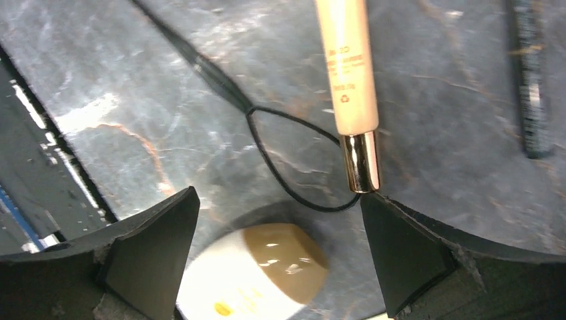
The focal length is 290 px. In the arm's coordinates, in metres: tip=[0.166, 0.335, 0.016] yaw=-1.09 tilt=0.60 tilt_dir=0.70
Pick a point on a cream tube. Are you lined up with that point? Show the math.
Cream tube: at (356, 117)
Going straight down, the gripper lands at: (281, 185)
Error right in the picture ≈ 0.037 m
Error up in the picture ≈ 0.042 m
Picture right, in the arm's axes = (cos(yaw), sin(yaw)) = (cos(-1.09), sin(-1.09)) = (0.462, -0.887)
Picture up, in the arm's axes = (-sin(yaw), cos(yaw)) = (0.887, 0.462)
Move = error right * picture right + error up * picture up = 0.037 * (0.462, -0.887) + 0.042 * (0.887, 0.462) = (0.054, -0.013) m
Target = tip + move = (0.166, 0.335) + (0.054, -0.013) = (0.220, 0.322) m
Length of the move = sqrt(0.054^2 + (-0.013)^2) = 0.056 m
Lined up (within 0.02 m)? 0.056 >= 0.02, so no
